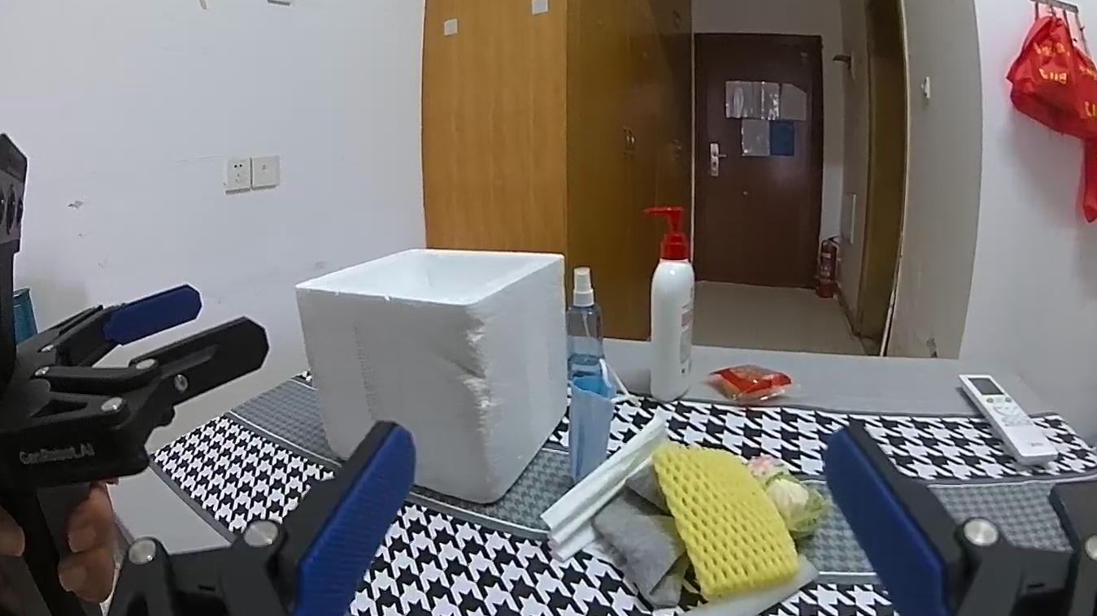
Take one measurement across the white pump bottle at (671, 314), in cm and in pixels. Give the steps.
True size ≈ 20.1 cm
Edge pixels: (669, 206), (674, 400)
Apparent size = √((674 - 669)² + (400 - 206)²) = 194 px
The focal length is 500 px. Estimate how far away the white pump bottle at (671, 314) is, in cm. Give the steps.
Depth = focal length · true size / apparent size = 500 · 20.1 / 194 = 51.8 cm
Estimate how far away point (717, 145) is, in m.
3.81
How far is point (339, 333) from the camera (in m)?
0.33
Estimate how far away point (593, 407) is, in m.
0.34
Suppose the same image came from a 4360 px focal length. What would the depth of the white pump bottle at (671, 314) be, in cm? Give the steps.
Depth = focal length · true size / apparent size = 4360 · 20.1 / 194 = 451.7 cm
